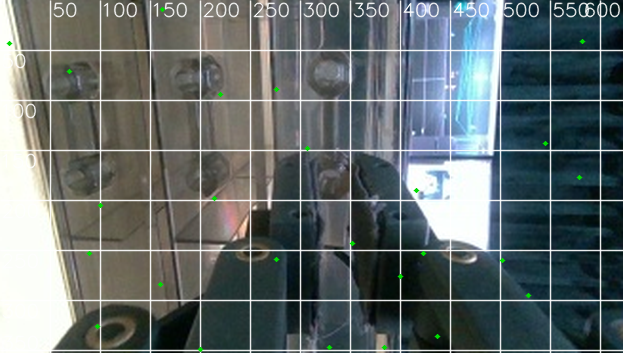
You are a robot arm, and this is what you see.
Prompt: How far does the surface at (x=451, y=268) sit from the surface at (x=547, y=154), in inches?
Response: 80.0

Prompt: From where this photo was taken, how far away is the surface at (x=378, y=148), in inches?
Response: 4.3

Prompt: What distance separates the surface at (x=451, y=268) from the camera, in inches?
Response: 2.7

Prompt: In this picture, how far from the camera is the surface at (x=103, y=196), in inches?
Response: 4.7

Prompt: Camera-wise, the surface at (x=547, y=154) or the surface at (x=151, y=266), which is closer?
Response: surface at (x=151, y=266)

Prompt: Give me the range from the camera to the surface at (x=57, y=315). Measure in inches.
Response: 5.0

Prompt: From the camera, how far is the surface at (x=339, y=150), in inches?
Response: 4.2

